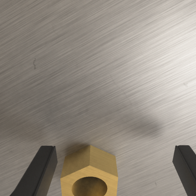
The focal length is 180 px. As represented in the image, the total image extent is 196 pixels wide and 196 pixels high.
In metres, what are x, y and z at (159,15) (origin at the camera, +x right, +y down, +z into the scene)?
(0.028, -0.038, 0.083)

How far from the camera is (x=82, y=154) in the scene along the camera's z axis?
0.110m

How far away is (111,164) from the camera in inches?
4.32

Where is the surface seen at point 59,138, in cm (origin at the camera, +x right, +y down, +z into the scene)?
(-2.3, 2.4, 11.2)

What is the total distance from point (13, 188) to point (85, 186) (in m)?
0.050

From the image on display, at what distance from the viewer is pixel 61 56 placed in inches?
3.58

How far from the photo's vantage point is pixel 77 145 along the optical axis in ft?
0.376

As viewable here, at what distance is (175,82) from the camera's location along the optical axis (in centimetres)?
9.7

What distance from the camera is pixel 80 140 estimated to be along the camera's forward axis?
11.3cm

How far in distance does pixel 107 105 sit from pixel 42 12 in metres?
0.055

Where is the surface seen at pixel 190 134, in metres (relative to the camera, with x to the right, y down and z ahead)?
(0.058, 0.023, 0.112)

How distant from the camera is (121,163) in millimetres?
121

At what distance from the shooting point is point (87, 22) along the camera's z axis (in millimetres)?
84

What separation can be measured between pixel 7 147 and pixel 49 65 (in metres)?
0.059

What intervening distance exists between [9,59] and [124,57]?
5.6cm

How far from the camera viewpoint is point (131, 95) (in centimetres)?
10.0

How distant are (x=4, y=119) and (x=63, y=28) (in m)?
0.060

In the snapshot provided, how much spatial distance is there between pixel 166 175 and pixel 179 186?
17mm
